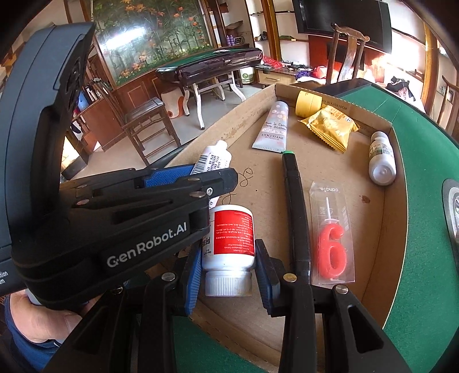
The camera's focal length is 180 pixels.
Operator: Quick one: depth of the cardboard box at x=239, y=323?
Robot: 10.0 centimeters
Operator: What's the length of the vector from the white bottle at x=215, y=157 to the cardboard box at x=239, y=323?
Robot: 12.6 centimeters
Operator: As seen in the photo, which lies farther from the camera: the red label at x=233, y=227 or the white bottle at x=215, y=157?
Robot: the white bottle
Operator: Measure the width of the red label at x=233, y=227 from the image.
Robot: 2.4 centimeters
